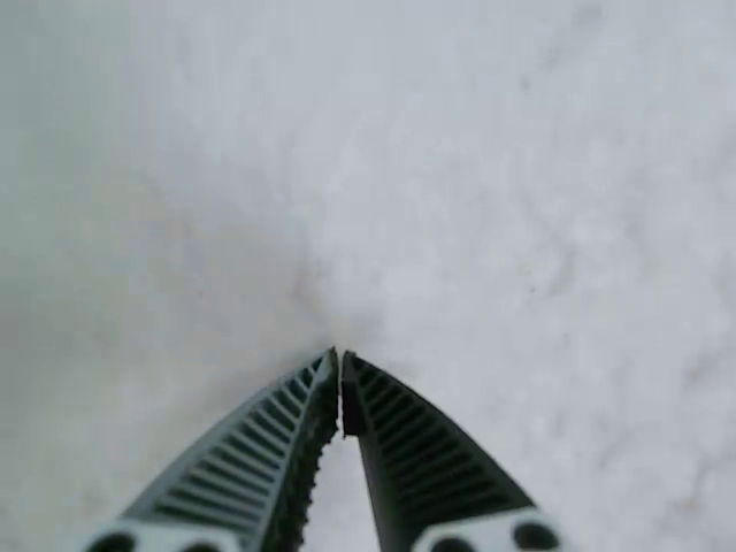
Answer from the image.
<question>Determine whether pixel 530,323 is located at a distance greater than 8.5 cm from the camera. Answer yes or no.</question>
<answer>yes</answer>
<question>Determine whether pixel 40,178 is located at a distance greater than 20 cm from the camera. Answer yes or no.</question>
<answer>no</answer>
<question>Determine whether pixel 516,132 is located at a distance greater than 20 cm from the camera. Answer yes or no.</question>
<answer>no</answer>
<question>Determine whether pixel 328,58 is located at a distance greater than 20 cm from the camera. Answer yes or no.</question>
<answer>no</answer>
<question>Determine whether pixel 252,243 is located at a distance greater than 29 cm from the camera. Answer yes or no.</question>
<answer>no</answer>
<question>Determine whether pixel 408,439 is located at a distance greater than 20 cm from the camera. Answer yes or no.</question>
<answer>no</answer>
